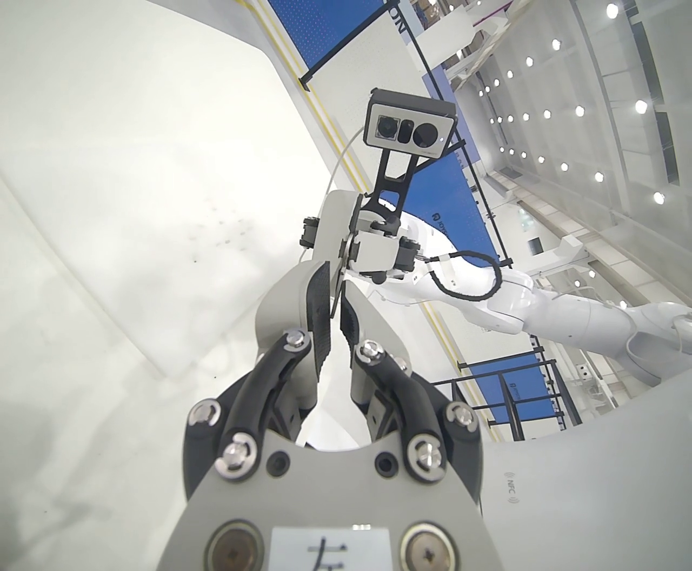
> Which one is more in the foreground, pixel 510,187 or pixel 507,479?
Pixel 507,479
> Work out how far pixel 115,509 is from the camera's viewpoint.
0.5 ft
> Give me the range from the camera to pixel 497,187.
27.9 ft
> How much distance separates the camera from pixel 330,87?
8.1 ft
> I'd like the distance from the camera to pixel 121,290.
0.7 ft
